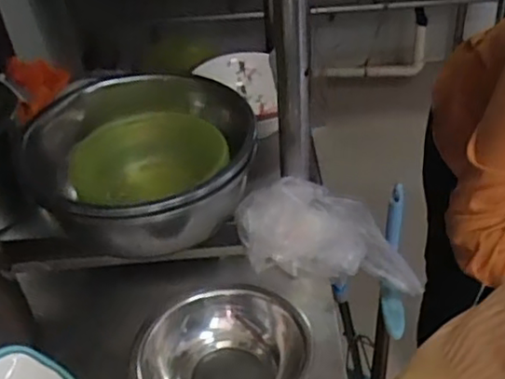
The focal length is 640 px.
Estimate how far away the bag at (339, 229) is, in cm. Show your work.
Endpoints: (237, 230), (403, 256)
Actual size ≈ 21.0 cm
Apparent size = √((403 - 237)² + (256 - 230)²) = 168 px
Distance = focal length · actual size / apparent size = 640 · 21.0 / 168 = 80.0 cm
